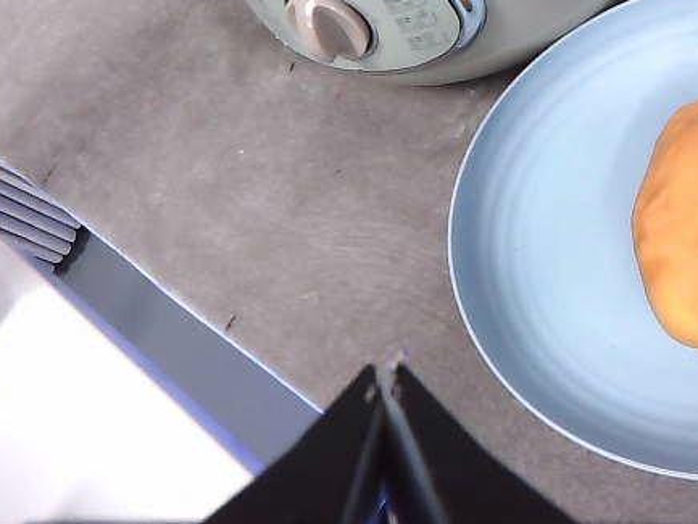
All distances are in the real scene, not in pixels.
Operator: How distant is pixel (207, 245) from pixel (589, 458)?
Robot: Straight-line distance, pixel (589, 458) to pixel (207, 245): 242 millimeters.
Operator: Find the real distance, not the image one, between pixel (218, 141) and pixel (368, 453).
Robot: Pixel (218, 141) and pixel (368, 453) are 371 millimeters apart.
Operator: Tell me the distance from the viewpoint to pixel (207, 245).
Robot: Pixel (207, 245) appears at a camera distance of 424 millimeters.
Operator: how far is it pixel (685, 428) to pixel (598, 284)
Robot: Pixel (685, 428) and pixel (598, 284) are 65 millimeters apart.
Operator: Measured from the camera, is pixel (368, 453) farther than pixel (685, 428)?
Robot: no
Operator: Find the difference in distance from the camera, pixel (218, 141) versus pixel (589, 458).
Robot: The additional distance from the camera to pixel (218, 141), beyond pixel (589, 458), is 170 millimeters.
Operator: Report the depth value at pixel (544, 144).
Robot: From where the picture was taken, pixel (544, 144) is about 326 millimeters away.
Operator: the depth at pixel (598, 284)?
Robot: Measured from the camera, pixel (598, 284) is 295 millimeters away.
